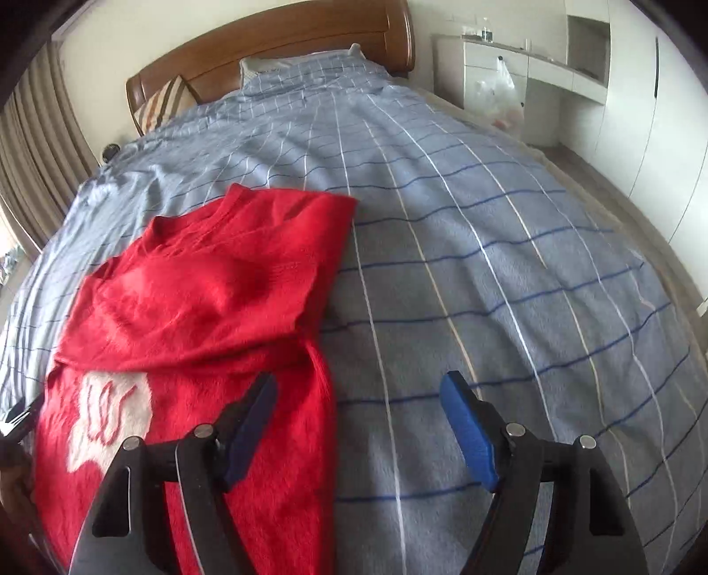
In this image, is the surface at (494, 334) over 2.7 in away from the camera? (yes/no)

Yes.

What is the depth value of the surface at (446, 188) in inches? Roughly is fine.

9

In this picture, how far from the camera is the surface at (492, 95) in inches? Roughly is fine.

37

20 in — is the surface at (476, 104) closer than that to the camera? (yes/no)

No.

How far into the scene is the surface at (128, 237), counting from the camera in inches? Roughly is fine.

12

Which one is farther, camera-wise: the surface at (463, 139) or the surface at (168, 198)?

surface at (168, 198)

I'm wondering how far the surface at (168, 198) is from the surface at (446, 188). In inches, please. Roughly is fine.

16

